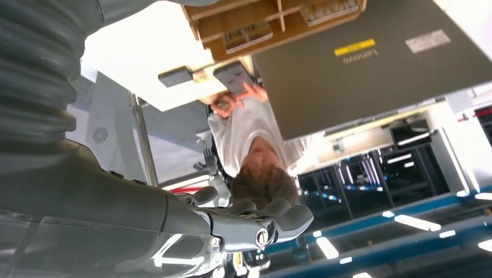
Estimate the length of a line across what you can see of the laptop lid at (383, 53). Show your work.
Physical size: about 33.3 cm
Edge pixels: (266, 88), (461, 31)
Size in the image = sqrt((461 - 266)^2 + (88 - 31)^2) = 203 px
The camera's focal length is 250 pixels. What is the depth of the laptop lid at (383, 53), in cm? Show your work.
Distance from the camera = focal length * physical size / size in the image = 250 * 33.3 / 203 = 41.0 cm
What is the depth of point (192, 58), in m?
0.506
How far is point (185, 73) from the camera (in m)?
0.532
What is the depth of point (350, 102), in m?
0.393
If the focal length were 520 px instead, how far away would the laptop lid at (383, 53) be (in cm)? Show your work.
Distance from the camera = focal length * physical size / size in the image = 520 * 33.3 / 203 = 85.3 cm
